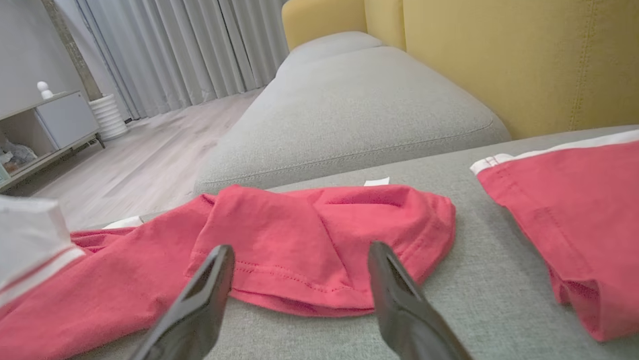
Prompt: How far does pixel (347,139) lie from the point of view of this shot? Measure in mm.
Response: 568

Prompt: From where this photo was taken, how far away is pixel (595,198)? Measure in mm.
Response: 187

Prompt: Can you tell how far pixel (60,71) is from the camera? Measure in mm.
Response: 2871

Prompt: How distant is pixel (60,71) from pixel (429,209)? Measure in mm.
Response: 3677

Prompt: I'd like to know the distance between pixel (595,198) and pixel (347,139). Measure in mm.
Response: 402

